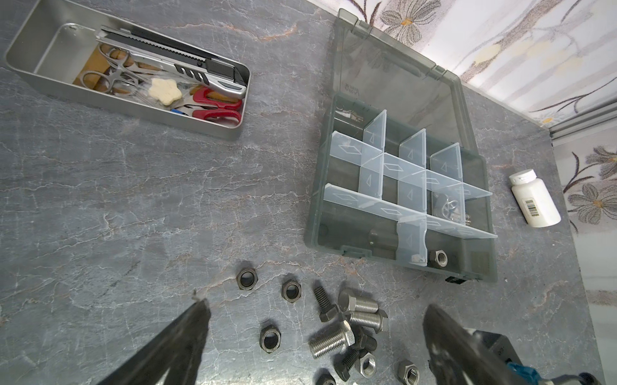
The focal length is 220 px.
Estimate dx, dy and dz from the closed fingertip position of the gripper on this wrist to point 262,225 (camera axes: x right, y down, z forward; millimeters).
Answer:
(-62, -11, 164)

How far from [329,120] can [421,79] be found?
284 millimetres

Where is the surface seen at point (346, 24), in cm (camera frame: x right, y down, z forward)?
(5.8, -27.7, 38.4)

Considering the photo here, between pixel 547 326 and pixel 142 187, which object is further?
pixel 547 326

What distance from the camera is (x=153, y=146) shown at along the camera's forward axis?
9.31 inches

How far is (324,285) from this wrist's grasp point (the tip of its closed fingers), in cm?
18.6

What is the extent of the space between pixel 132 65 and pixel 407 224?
383 millimetres

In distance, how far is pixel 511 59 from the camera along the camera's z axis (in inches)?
18.95

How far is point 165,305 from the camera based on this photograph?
0.687 feet

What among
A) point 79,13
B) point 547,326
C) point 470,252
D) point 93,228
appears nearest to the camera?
point 93,228

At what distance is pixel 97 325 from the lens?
0.189 m

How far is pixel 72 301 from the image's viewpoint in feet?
0.614

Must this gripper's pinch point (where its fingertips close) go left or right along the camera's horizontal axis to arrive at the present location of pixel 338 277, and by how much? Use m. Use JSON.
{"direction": "right", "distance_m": 0.032}

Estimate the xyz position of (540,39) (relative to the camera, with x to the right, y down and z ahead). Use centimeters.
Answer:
(46.4, -29.1, 43.9)

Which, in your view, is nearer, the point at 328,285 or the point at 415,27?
the point at 328,285

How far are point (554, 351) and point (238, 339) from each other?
1.869ft

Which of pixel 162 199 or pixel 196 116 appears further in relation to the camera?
pixel 196 116

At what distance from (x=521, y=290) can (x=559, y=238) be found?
0.211 metres

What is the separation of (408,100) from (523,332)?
0.442m

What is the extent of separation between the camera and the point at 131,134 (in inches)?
9.11

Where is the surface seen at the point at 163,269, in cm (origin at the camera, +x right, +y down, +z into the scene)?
(-15.1, 7.4, 21.5)

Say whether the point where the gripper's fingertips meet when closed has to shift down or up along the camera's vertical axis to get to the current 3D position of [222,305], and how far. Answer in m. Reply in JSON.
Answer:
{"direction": "down", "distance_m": 0.064}

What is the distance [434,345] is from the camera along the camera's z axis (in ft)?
0.269

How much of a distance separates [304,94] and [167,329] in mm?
312

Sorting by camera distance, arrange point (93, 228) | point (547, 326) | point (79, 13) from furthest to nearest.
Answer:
point (547, 326) → point (79, 13) → point (93, 228)

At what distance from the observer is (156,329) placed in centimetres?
20.3

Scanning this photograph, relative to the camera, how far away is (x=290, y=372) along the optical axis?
235mm
